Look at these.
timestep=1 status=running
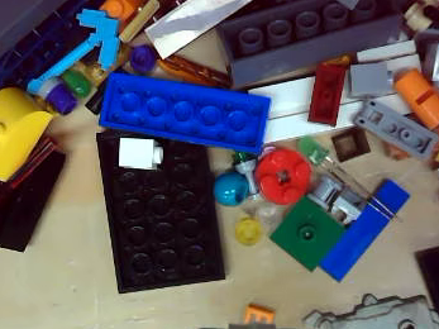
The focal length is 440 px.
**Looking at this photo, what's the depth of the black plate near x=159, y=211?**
Estimated at 19.9 cm.

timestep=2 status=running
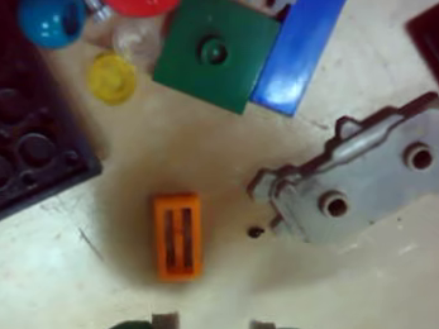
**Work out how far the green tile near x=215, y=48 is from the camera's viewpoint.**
It's about 9.8 cm away.

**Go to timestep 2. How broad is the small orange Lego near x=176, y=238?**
Roughly 1.2 cm.

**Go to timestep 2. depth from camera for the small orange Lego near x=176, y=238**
That's 11.2 cm.

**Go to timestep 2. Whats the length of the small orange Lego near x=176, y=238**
I make the small orange Lego near x=176, y=238 about 2.3 cm.

